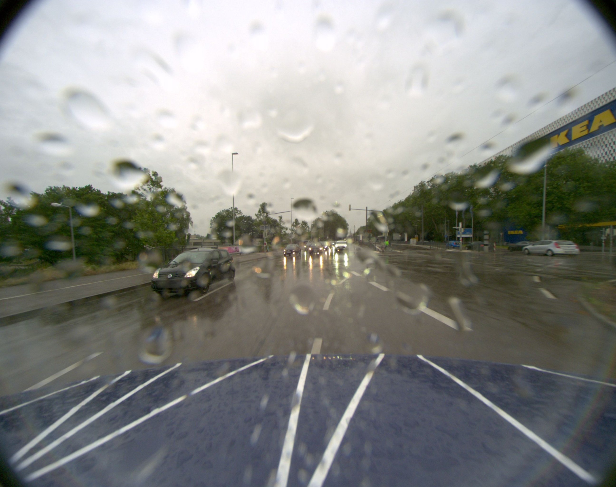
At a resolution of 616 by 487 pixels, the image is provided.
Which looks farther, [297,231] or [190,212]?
[297,231]

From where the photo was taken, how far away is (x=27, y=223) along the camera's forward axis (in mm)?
28392

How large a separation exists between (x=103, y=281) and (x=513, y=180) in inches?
2604

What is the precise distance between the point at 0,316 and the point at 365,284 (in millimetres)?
10211

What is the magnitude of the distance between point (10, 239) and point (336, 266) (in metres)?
45.7

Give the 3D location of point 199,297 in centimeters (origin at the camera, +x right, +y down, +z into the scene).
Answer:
(-349, 163, 691)

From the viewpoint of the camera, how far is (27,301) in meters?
6.66

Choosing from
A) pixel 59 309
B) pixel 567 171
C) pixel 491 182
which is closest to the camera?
pixel 59 309

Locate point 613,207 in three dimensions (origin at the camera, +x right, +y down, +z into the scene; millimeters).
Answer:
(45064, -5721, 32059)

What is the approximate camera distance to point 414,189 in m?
66.3

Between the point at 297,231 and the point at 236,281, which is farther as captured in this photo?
the point at 297,231

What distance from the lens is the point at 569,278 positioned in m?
8.47

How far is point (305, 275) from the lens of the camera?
427 inches

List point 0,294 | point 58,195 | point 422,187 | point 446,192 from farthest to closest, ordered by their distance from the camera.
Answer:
point 422,187 → point 446,192 → point 58,195 → point 0,294

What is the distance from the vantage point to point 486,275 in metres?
9.59

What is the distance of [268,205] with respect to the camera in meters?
38.6

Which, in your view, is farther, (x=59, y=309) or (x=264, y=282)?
(x=264, y=282)

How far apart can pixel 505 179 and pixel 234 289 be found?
201 ft

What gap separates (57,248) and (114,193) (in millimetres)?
14316

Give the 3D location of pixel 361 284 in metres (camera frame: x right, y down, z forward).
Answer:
(2.03, 1.49, 8.46)

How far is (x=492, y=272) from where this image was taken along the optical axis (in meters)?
10.4

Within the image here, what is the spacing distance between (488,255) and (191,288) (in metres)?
29.9

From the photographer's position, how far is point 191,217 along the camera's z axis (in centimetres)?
5250
